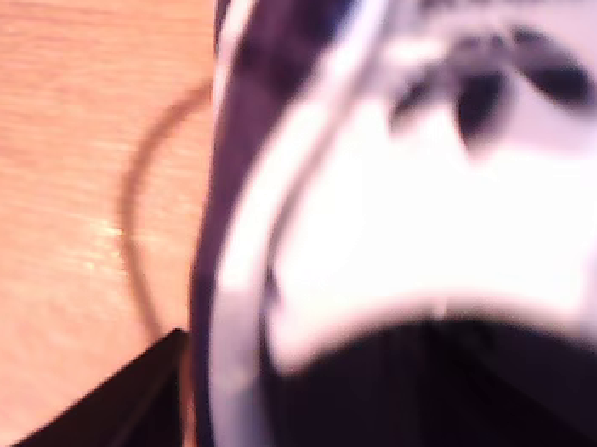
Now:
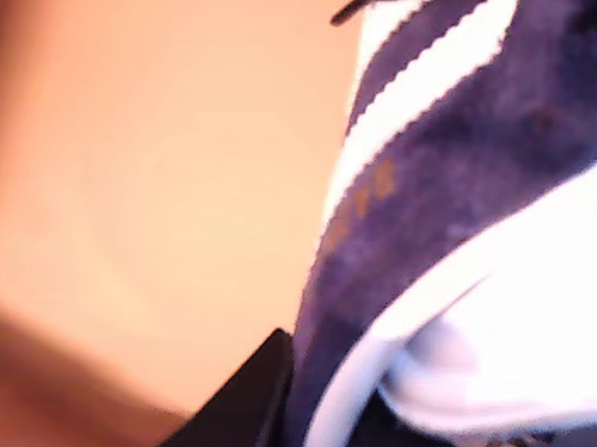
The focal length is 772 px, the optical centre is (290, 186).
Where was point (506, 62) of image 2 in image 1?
moved
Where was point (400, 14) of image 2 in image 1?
moved
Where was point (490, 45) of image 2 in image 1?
moved
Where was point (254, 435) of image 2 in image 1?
on the gripper
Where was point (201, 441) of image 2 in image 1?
on the gripper
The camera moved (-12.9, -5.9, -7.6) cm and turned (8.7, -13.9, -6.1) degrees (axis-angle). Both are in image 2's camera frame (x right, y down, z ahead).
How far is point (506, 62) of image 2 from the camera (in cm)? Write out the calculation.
Match in image 1: it moved, so can't triangulate
Estimated depth ≈ 8.2 cm
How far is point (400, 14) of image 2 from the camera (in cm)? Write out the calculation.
Match in image 1: it moved, so can't triangulate
Estimated depth ≈ 9.7 cm
